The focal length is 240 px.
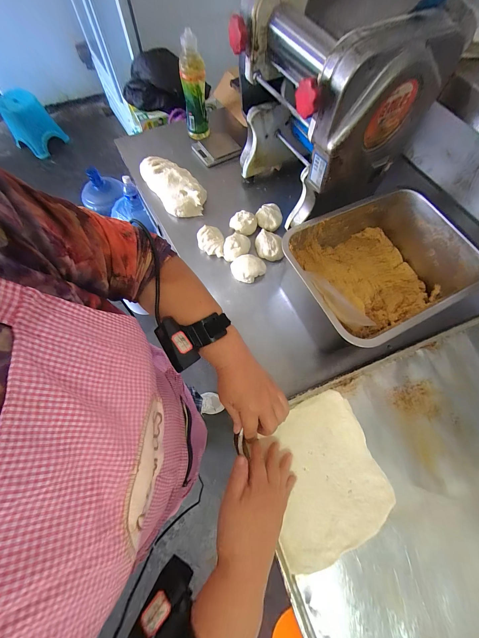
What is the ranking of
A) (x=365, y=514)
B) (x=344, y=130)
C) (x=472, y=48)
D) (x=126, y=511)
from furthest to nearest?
(x=472, y=48) → (x=344, y=130) → (x=365, y=514) → (x=126, y=511)

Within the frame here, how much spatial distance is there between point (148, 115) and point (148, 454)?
47.41 inches

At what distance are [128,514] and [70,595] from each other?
0.051m

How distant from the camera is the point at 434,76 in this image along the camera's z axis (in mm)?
385

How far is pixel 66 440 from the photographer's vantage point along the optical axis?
0.573 ft

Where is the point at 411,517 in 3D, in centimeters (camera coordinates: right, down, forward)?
(25.5, 29.5, 35.5)

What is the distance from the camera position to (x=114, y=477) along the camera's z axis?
0.193 m

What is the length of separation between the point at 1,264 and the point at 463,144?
106.8cm

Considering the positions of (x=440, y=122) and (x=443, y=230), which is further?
(x=440, y=122)

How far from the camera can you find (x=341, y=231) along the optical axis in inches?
21.85

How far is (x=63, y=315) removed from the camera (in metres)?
0.196

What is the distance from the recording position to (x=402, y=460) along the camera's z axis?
379 mm

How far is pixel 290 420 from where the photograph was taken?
0.384 metres

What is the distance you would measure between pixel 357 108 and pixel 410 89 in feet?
0.296

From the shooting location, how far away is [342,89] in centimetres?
35.2

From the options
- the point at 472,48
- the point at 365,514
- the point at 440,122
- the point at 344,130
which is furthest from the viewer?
the point at 440,122

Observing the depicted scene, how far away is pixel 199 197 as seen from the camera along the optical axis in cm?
61.7

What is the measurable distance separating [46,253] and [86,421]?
14.6cm

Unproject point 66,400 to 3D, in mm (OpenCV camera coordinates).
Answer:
(-129, 61, 178)

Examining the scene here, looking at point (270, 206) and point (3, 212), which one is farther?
point (270, 206)

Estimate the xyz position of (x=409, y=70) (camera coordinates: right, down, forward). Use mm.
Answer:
(243, -355, 348)

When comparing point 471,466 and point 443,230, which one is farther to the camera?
point 443,230

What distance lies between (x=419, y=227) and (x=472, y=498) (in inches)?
20.21
